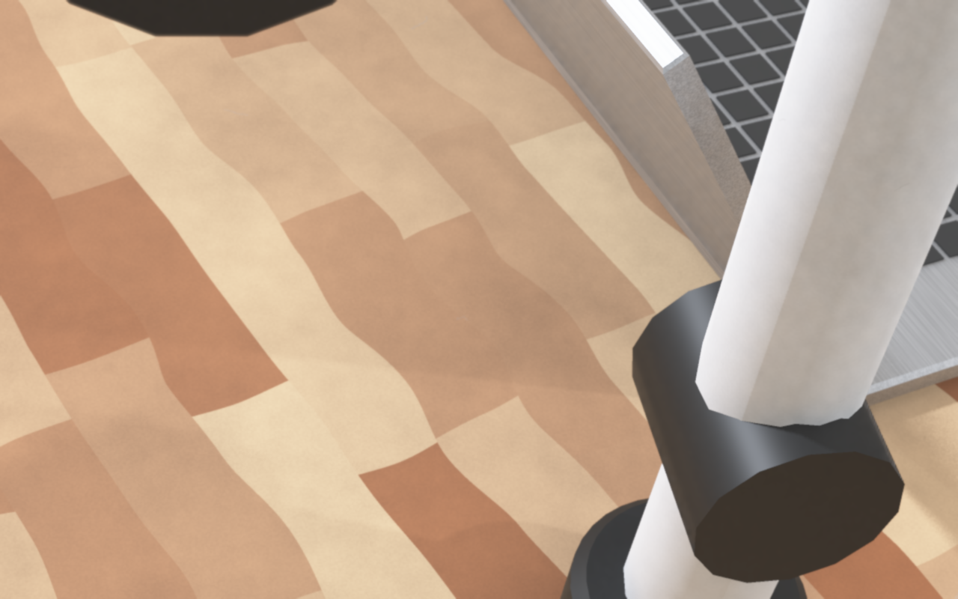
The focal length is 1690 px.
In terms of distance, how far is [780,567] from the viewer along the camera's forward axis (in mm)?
442

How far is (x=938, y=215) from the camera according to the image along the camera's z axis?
0.372 metres

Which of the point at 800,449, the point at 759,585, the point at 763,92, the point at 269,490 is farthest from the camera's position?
the point at 763,92

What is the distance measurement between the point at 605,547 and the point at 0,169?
27.6 centimetres

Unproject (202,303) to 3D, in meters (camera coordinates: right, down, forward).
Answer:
(-0.097, 0.001, 0.596)

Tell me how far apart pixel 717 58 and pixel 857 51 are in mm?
387

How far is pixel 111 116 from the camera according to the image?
2.152 feet

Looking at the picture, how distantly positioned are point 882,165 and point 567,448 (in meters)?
0.244

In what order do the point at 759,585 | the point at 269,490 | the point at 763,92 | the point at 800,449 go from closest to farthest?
1. the point at 800,449
2. the point at 759,585
3. the point at 269,490
4. the point at 763,92

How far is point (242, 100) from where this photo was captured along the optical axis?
2.211 feet

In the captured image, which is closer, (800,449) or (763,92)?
(800,449)

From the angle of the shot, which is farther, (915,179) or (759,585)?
(759,585)

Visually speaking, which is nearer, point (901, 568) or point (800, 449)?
point (800, 449)

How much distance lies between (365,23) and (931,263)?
0.255m

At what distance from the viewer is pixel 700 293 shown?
445mm

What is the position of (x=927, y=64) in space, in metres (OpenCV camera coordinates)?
(0.088, -0.046, 0.332)

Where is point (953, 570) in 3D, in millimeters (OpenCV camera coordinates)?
(158, 90, 563)

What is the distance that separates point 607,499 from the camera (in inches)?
22.14

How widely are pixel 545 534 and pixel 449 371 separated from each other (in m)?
0.074

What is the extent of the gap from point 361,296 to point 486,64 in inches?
5.92

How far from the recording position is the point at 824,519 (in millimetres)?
429

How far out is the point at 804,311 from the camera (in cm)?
38.5

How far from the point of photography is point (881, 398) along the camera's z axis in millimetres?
607
